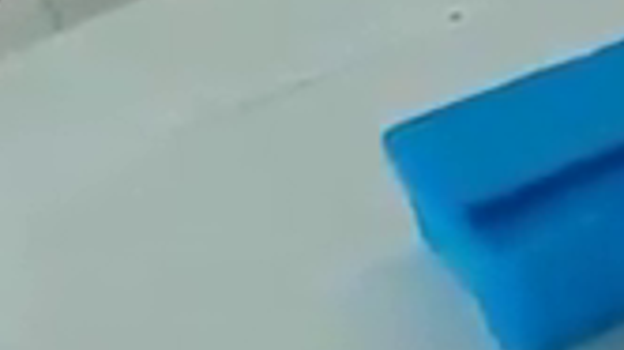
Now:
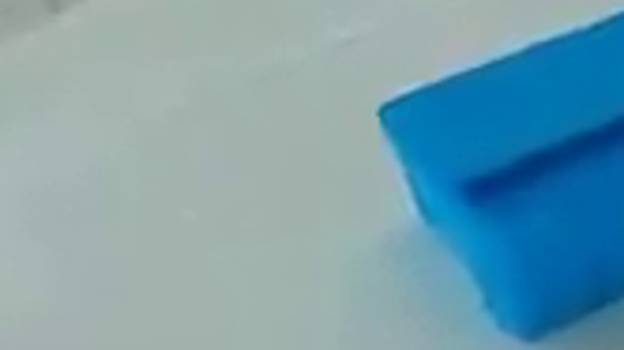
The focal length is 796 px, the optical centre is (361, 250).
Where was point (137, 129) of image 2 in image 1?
[141, 148]
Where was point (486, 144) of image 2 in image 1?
[490, 170]
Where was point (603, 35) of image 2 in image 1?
[607, 61]
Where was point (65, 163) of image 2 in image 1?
[70, 181]
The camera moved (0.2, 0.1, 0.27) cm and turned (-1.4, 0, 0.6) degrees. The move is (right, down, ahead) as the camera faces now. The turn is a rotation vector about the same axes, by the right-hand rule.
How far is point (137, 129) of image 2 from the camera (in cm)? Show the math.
In image 1: (141, 148)
Lens distortion: too large to triangulate
Depth by eye ≈ 56.7 cm
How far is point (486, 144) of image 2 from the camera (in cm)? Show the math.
In image 1: (490, 170)
Lens distortion: small
Without the rotation = (490, 170) rotated by (1.4, 0, -0.6) degrees = (489, 149)
Disparity in y = 149 - 144 = 5 px, too small to triangulate
Depth by eye ≈ 35.7 cm
